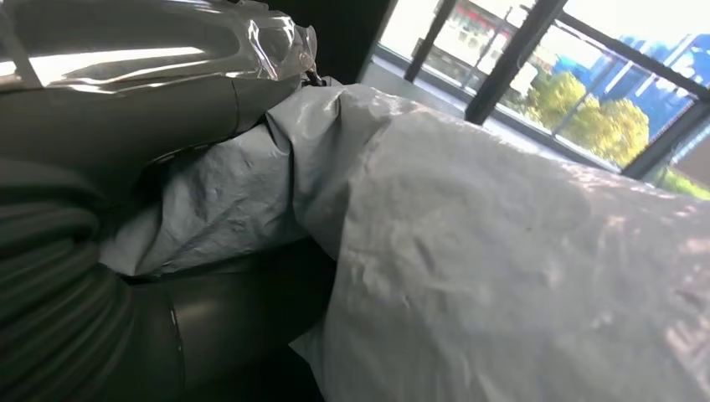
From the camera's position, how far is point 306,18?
0.29 metres
